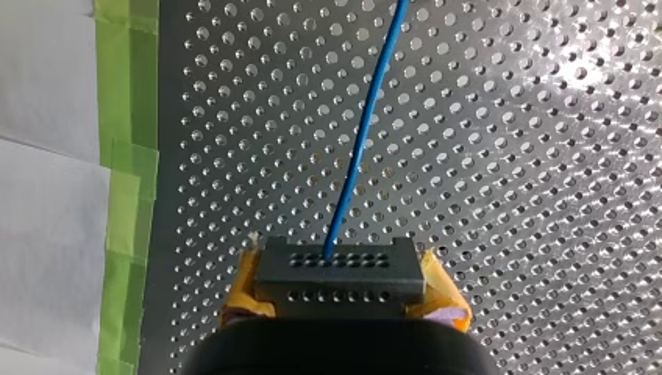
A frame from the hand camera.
What's farther from the viewpoint: the point at (338,61) or the point at (88,286)?
Answer:
the point at (88,286)
Estimate, in the real 3D scene, the distance from the point at (569,38) to the point at (88,286).
Answer:
around 18.4 inches
How far do you reckon the point at (102,227) is from the point at (267,103)?
Answer:
around 7.7 inches
please estimate depth for the point at (569,38)
Answer:
around 13.2 inches
So how far away from us is the point at (628,196) in this picture?
Answer:
around 14.6 inches
